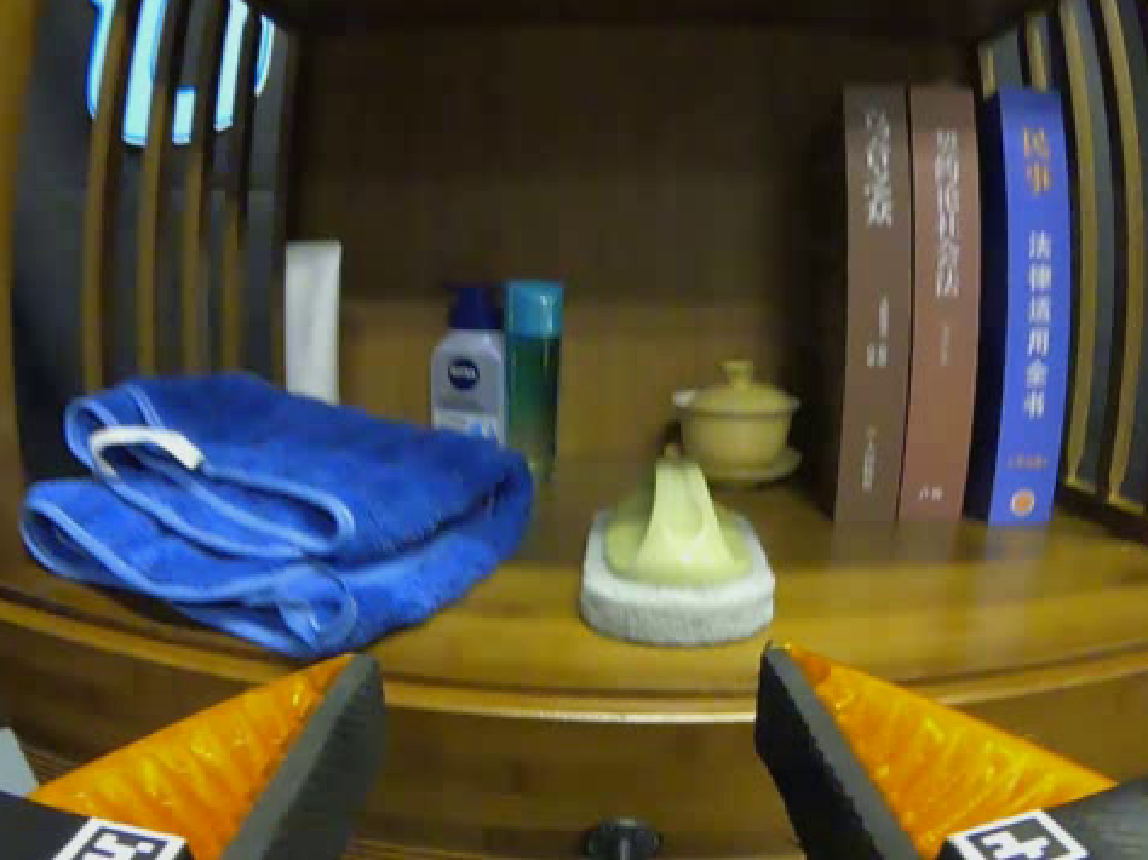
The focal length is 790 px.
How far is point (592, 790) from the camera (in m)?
0.22
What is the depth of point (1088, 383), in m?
0.41
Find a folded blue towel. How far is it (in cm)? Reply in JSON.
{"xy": [270, 502], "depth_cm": 28.3}
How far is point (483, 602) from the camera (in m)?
0.30
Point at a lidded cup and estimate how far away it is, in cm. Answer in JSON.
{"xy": [737, 425], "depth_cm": 47.8}
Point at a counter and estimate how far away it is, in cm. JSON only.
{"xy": [948, 626], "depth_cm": 26.6}
